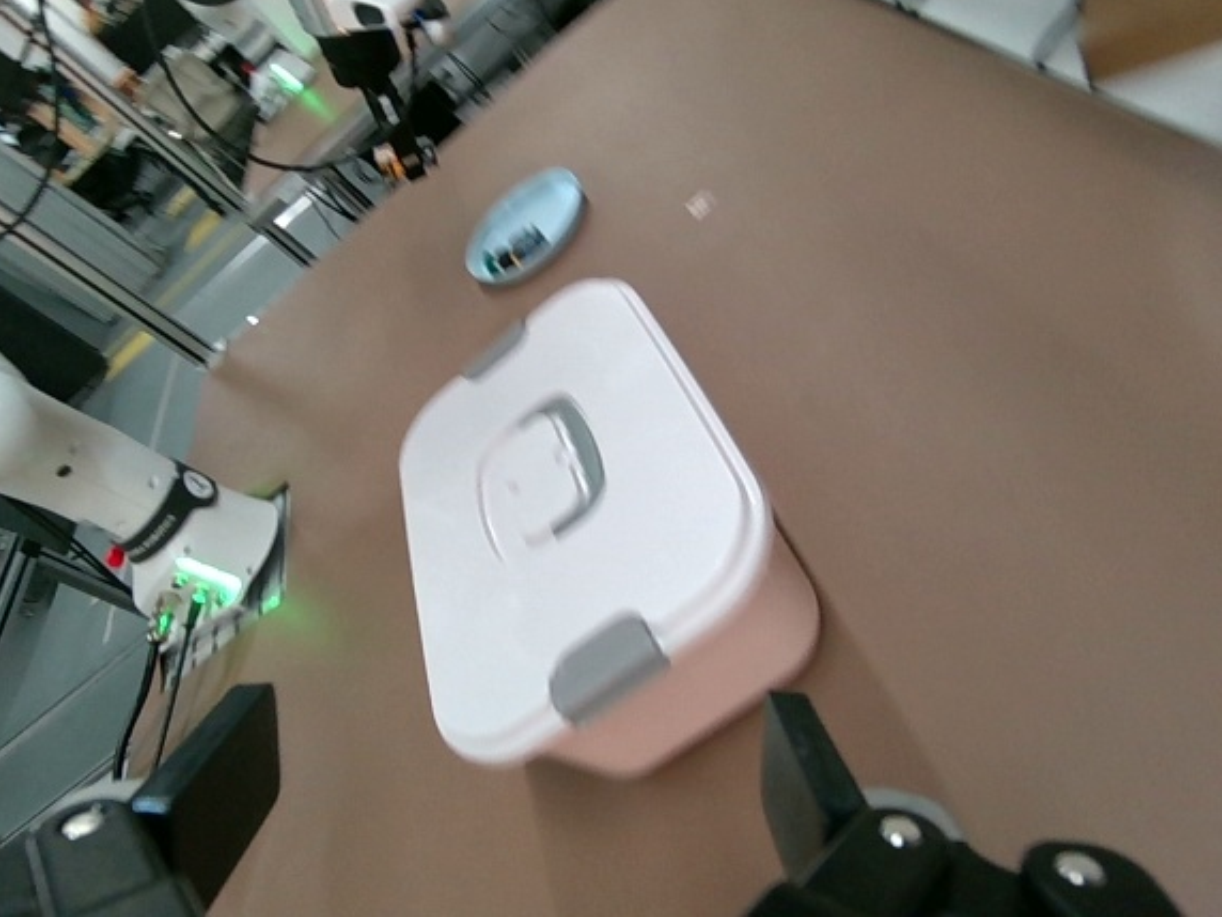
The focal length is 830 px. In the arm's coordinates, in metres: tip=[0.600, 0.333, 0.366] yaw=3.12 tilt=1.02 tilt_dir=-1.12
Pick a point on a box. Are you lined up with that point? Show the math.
Box: pixel (577, 533)
Spot straight below the gripper: below the image
Gap right in the image ≈ -0.145 m
Gap up in the image ≈ 0.216 m
Image right, in the arm's axes = (cos(yaw), sin(yaw)) = (cos(3.12), sin(3.12)) = (-1.000, 0.022)
Image up, in the arm's axes = (-sin(yaw), cos(yaw)) = (-0.022, -1.000)
Move = gap right × image right + gap up × image up = -0.145 × (-1.000, 0.022) + 0.216 × (-0.022, -1.000) = (0.140, -0.219) m
New position = tip + move = (0.600, 0.333) + (0.140, -0.219) = (0.740, 0.114) m
Length of the move = √(0.140² + (-0.219)²) = 0.260 m
Lined up (within 0.02 m)? 0.260 ≥ 0.02, so no
